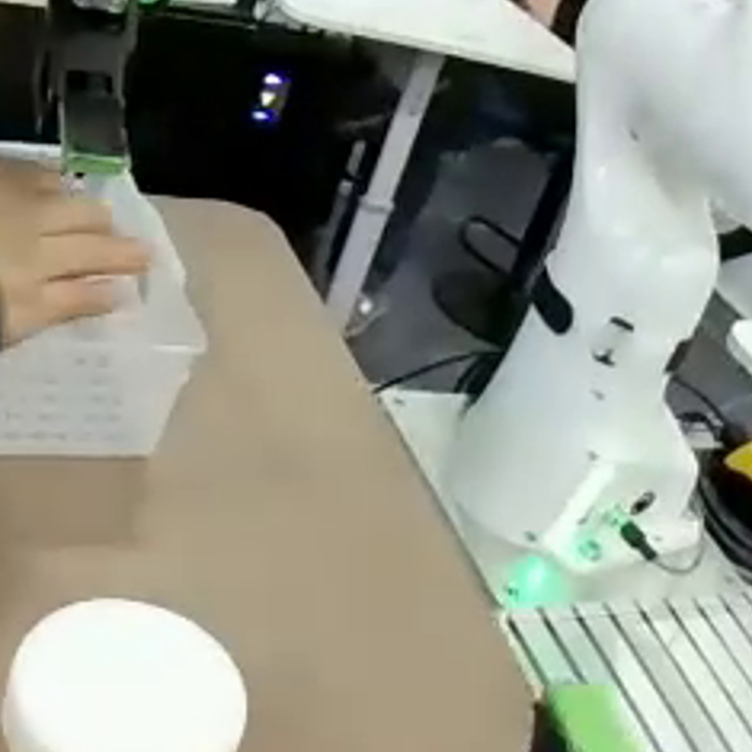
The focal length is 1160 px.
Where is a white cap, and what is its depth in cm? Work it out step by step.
Location: (126, 696)
Endpoints: (11, 671), (245, 723)
Size in pixels = √((245 − 11)² + (723 − 671)²) = 240 px
Actual size ≈ 5.1 cm
Distance from the camera = focal length × actual size ÷ size in pixels = 1160 × 5.1 ÷ 240 = 24.6 cm
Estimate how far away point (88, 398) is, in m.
0.536
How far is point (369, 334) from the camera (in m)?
2.552
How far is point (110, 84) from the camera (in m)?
0.424
